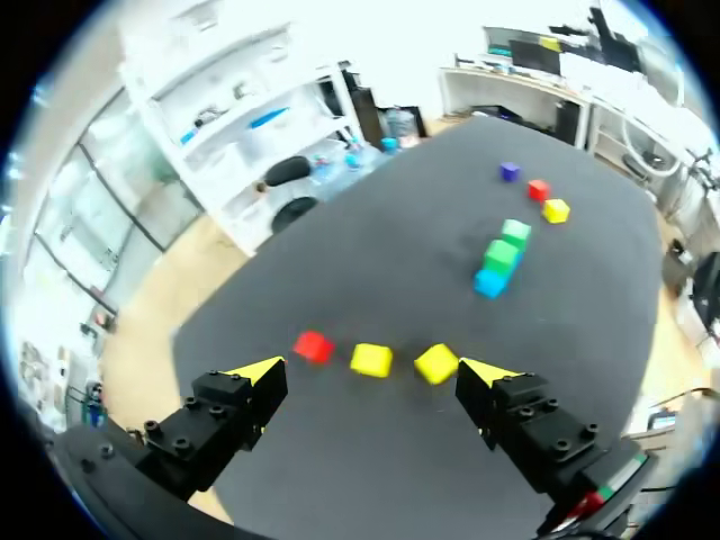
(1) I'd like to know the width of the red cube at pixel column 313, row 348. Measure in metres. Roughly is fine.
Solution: 0.05
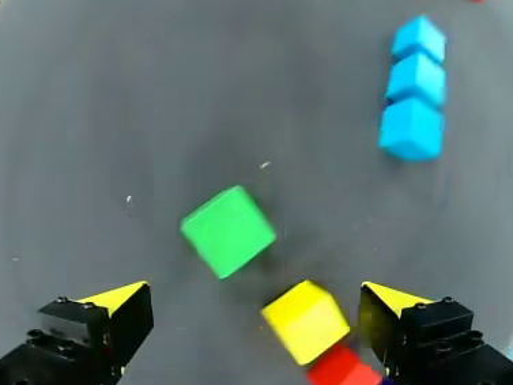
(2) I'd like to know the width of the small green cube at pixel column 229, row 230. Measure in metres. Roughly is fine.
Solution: 0.03
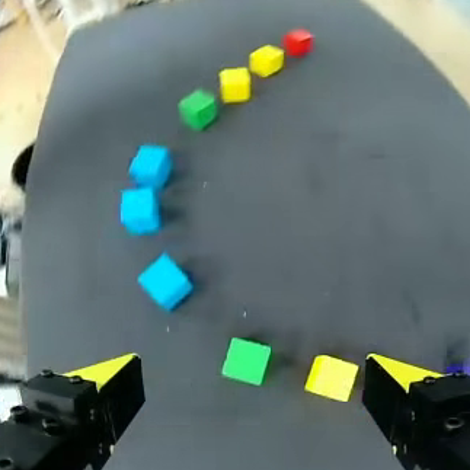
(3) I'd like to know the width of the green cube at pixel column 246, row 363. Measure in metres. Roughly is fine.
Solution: 0.03
